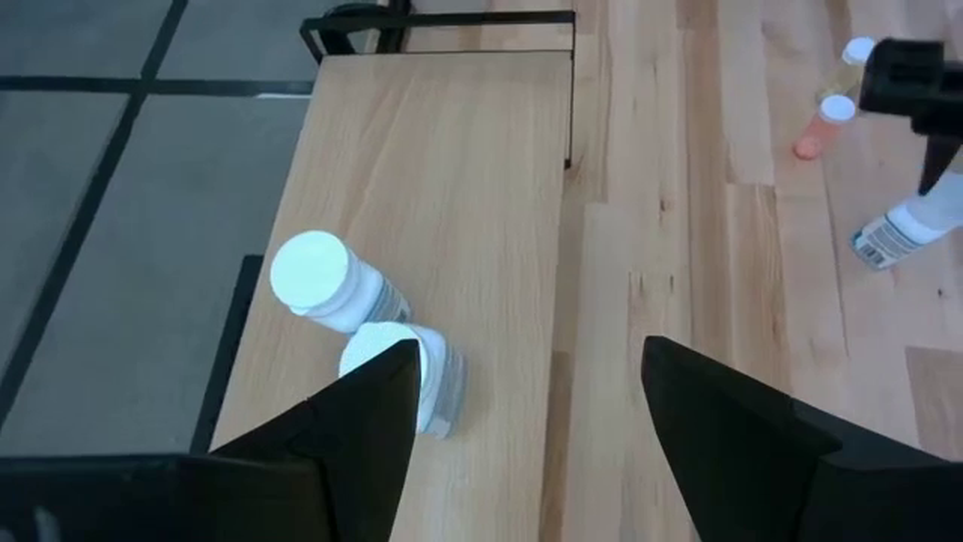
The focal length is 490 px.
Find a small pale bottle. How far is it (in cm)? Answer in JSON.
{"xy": [837, 107], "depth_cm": 41.0}
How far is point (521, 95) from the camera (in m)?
0.351
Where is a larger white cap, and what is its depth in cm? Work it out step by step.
Position in the image: (312, 261)
Edges: (279, 299), (339, 239)
Size in the image = sqrt((339 - 279)^2 + (299 - 239)^2) = 85 px
Physical size ≈ 3.8 cm
Distance from the camera = focal length * physical size / size in the image = 490 * 3.8 / 85 = 21.9 cm
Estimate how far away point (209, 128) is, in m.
1.621
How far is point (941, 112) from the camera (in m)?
0.283
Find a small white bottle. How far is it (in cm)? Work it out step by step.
Position in the image: (924, 217)
Edges: (902, 202), (929, 242)
Size in the image = sqrt((929 - 902)^2 + (242 - 202)^2) = 48 px
Physical size ≈ 3.5 cm
Distance from the camera = focal length * physical size / size in the image = 490 * 3.5 / 48 = 35.7 cm
